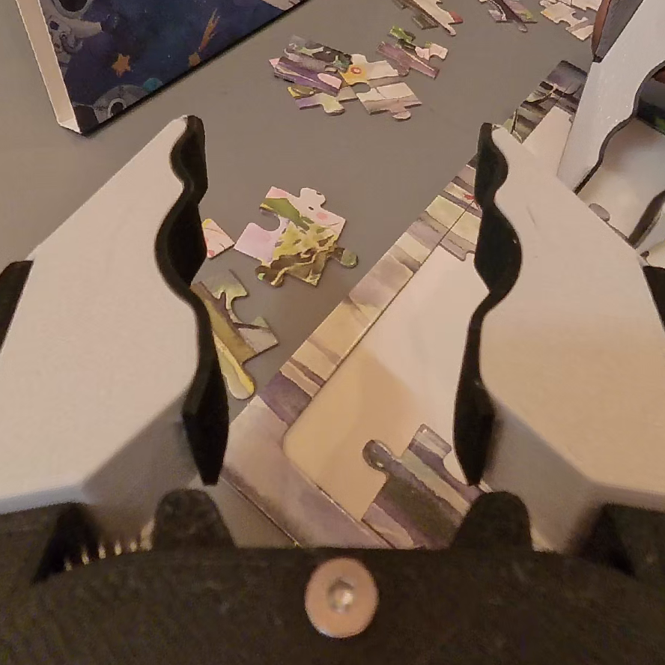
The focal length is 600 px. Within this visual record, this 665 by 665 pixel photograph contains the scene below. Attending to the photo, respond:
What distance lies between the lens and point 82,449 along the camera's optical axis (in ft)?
0.234

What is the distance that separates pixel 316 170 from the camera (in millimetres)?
238

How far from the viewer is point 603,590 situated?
57mm

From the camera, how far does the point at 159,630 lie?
5.6 centimetres

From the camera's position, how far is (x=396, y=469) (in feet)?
0.618

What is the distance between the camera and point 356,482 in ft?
0.603

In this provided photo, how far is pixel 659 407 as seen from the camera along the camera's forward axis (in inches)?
2.90

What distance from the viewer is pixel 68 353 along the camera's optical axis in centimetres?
8.1

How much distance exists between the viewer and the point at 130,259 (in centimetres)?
9.2

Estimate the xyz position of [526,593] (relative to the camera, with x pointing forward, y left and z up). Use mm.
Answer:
(57, -16, -20)
